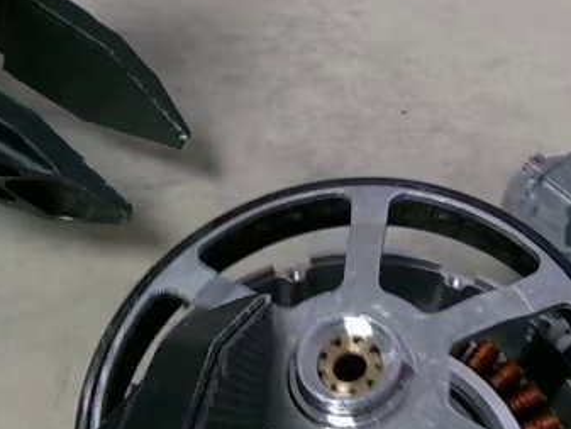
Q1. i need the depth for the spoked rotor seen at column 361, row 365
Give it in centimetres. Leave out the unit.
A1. 9.8

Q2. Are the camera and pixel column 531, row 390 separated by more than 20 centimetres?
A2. No.

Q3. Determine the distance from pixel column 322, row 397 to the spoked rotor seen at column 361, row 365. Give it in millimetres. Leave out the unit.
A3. 8

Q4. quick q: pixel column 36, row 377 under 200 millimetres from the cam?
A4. Yes.

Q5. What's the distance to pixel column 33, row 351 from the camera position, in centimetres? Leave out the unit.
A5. 14.8

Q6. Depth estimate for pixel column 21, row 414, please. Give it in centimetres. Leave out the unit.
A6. 13.9

